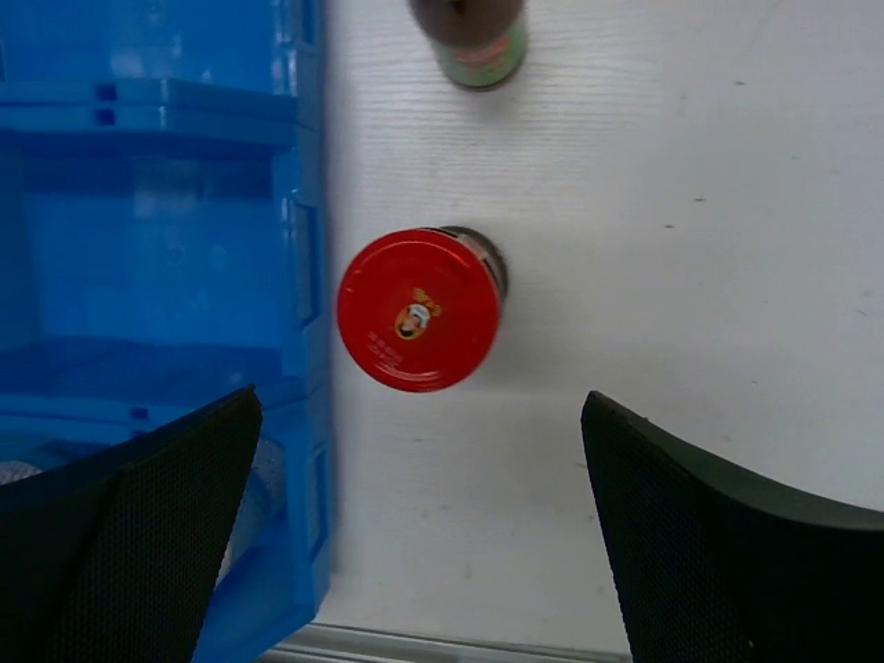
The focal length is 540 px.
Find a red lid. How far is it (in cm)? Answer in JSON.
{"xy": [419, 303], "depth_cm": 21.3}
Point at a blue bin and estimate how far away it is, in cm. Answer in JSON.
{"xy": [163, 286], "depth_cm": 37.4}
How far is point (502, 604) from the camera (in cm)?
39.1
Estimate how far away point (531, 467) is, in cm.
36.4
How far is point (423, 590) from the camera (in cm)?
39.9
